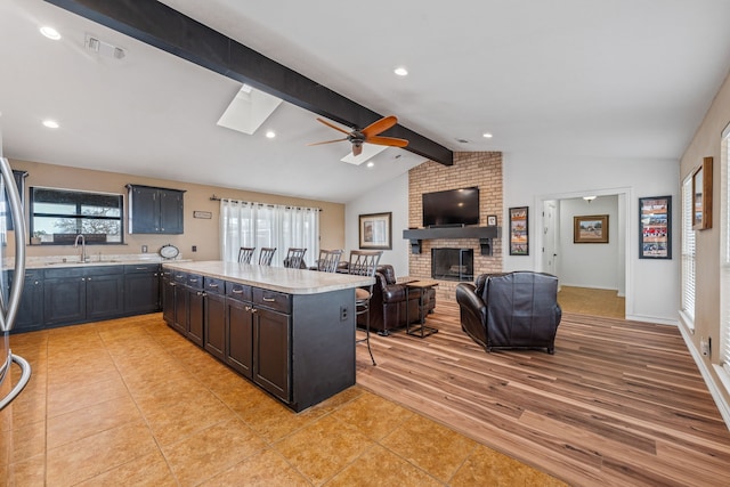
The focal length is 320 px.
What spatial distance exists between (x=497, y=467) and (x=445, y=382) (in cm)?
104

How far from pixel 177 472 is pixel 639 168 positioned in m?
6.53

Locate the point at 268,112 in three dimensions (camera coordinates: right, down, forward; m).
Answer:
(-1.36, -1.86, 4.57)

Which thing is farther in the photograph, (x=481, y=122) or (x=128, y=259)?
(x=128, y=259)

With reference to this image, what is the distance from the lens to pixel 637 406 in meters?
2.46

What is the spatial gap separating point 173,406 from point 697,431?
3656 mm

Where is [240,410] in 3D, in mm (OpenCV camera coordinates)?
(-928, 1237, 2402)

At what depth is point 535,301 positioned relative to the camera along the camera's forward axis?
346 cm

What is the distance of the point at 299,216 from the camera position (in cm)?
824

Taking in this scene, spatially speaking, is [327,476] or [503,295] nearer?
[327,476]

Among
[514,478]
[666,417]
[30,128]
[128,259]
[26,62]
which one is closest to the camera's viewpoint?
[514,478]

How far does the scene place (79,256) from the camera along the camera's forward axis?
5.19m

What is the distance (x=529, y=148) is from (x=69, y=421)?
651cm

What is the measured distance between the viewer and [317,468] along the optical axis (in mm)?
1800

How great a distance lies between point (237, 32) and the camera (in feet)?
9.25

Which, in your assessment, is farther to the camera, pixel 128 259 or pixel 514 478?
pixel 128 259

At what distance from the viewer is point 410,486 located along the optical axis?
5.46ft

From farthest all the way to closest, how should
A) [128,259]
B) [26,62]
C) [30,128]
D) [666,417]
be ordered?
[128,259]
[30,128]
[26,62]
[666,417]

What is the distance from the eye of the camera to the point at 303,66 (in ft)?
11.0

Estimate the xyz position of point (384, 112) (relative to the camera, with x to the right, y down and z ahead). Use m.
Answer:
(0.28, -1.87, 4.60)

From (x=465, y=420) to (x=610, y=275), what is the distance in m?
7.90

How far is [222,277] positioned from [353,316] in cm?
126

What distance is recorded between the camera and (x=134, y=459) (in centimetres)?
188
